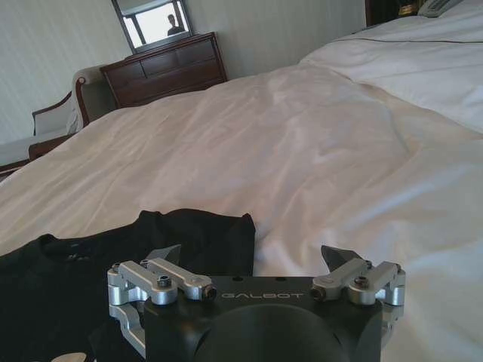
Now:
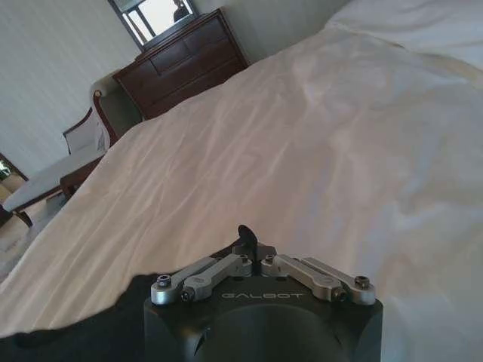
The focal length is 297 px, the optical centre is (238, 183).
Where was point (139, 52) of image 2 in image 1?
[131, 53]
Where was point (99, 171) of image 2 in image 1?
[79, 137]
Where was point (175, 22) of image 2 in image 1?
[169, 35]
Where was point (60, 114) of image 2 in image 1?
[35, 93]
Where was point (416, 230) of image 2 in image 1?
[325, 162]
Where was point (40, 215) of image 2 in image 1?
out of view
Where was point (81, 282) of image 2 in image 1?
[64, 196]
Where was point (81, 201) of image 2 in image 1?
[59, 154]
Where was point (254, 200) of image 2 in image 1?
[222, 149]
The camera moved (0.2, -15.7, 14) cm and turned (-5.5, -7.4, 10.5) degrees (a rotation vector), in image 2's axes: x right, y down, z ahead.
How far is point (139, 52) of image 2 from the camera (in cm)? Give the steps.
In image 1: (131, 53)
Lens distortion: small
With the camera's turn undone = (131, 53) rotated by (5.5, 7.4, -10.5) degrees = (145, 43)
Disparity in y = 43 - 52 = -9 px, too small to triangulate
Depth: about 304.9 cm
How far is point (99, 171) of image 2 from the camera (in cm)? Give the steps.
In image 1: (79, 137)
Lens distortion: small
With the camera's turn undone = (79, 137) rotated by (5.5, 7.4, -10.5) degrees = (116, 136)
Disparity in y = 136 - 171 = -35 px
Pixels from centre = 136 - 183 = -47 px
Depth = (focal length * move down - pixels from centre * move ahead) / disparity = (297 * (-15.7) - (-47) * 14) / (-35) = (-4662.9 - (-658)) / (-35) = -4004.9 / (-35) = 114.4 cm
